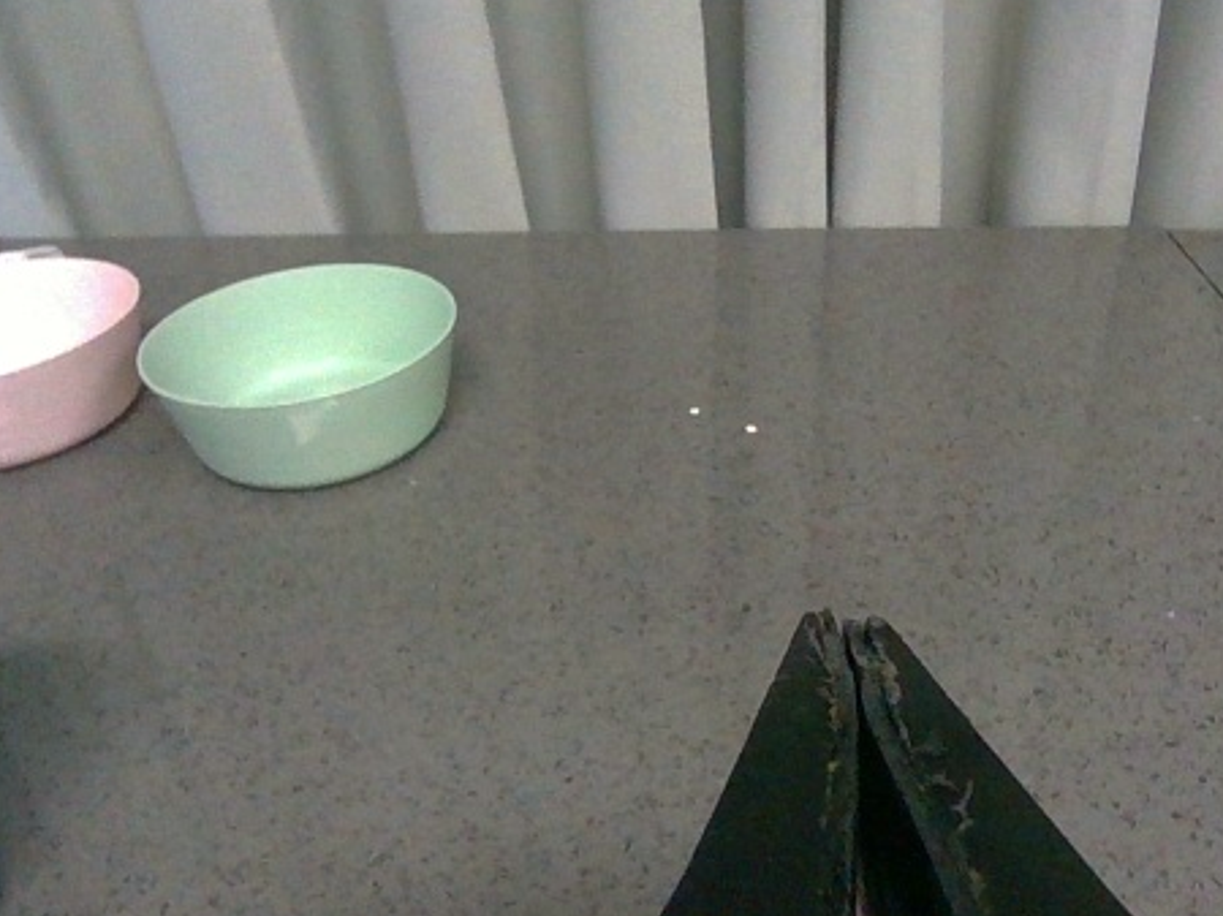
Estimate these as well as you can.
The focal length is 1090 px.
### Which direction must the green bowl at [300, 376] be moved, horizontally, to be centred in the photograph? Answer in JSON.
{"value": "right"}

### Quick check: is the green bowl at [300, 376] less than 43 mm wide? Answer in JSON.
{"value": false}

